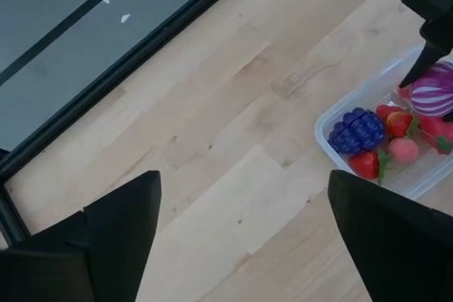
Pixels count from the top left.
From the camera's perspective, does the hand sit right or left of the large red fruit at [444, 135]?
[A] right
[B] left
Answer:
[B] left
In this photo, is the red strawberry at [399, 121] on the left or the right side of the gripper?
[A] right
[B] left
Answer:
[A] right
